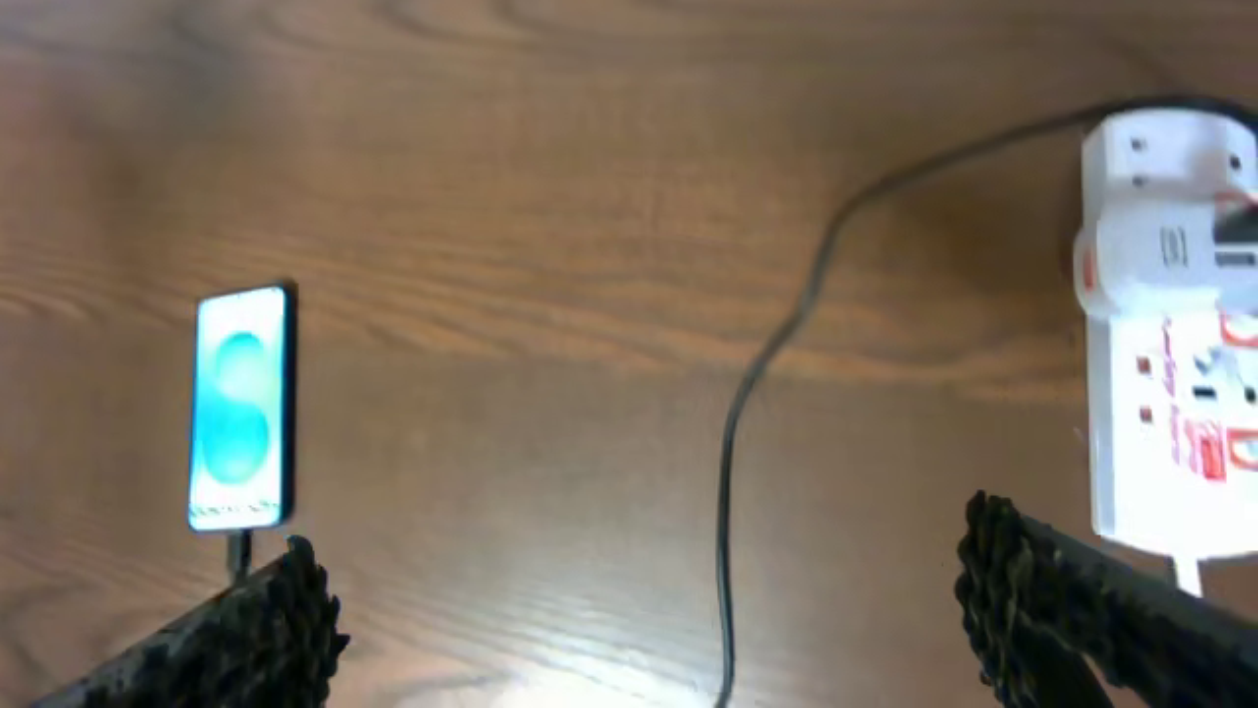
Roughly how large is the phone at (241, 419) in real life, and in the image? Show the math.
True size ~ 15.5 cm
Edge pixels: (240, 528), (244, 292)
Size in pixels = sqrt((244 - 240)**2 + (528 - 292)**2) = 236 px
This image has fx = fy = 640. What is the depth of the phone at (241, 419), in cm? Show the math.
Distance from the camera = focal length * true size / size in pixels = 640 * 15.5 / 236 = 42.0 cm
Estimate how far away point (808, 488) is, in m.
0.331
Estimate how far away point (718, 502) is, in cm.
34.1
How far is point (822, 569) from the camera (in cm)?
32.3
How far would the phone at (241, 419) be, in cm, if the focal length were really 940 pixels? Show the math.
Distance from the camera = focal length * true size / size in pixels = 940 * 15.5 / 236 = 61.7 cm
